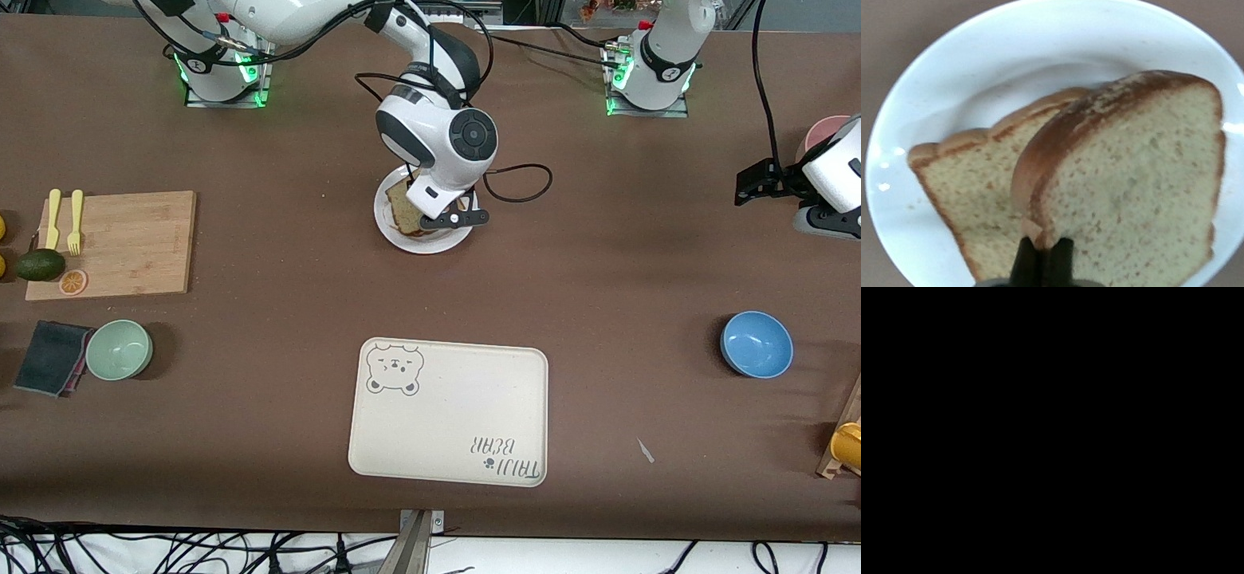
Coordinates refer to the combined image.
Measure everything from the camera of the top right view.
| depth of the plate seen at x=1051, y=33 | 7.8 in |
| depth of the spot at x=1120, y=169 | 6.3 in |
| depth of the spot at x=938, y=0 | 8.4 in |
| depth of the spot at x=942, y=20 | 8.6 in |
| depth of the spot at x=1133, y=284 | 7.5 in |
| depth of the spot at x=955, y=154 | 8.3 in |
